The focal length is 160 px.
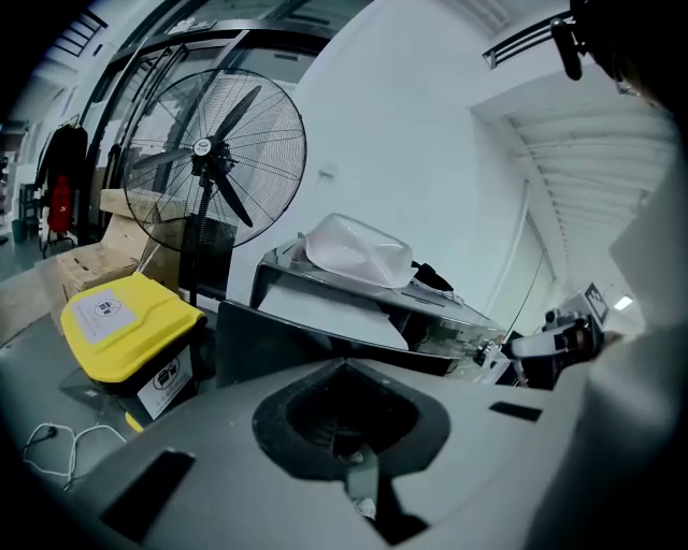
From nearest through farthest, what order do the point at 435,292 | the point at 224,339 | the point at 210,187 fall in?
the point at 224,339 → the point at 435,292 → the point at 210,187

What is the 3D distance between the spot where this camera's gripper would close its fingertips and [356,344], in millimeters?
5

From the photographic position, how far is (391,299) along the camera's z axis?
213mm

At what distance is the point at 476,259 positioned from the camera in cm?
114.7

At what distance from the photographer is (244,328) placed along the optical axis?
0.342ft

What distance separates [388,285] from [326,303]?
11.0 cm

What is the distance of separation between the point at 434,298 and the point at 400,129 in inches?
41.68

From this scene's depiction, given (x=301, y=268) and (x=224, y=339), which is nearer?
(x=224, y=339)

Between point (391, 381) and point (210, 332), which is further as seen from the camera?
point (210, 332)

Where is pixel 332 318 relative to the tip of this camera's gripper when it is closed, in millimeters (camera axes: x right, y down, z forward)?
(-21, -4, 74)

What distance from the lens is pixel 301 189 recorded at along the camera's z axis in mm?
798

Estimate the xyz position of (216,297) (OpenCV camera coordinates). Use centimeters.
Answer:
(-107.2, 17.6, 115.4)

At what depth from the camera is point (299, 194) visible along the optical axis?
804 mm

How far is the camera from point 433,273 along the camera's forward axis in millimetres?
542

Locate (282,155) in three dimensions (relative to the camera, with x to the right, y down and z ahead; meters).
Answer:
(-0.254, -0.498, 0.551)

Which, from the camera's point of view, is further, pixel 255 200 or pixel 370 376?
pixel 255 200

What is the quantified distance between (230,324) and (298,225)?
829 mm

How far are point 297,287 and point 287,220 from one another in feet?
2.469

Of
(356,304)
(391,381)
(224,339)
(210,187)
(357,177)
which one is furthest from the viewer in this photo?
(357,177)

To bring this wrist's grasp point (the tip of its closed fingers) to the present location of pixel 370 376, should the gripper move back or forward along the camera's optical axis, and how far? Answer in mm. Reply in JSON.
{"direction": "back", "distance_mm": 32}

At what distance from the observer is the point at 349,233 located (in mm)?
220

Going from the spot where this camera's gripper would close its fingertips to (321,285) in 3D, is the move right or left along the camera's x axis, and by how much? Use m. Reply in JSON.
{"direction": "left", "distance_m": 0.034}

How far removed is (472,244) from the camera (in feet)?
3.593

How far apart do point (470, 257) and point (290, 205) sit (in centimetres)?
137.2

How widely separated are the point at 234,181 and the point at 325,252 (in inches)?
25.18

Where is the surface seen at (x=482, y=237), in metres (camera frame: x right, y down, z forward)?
(1.153, -0.321, 1.100)

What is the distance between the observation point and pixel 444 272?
1.115m
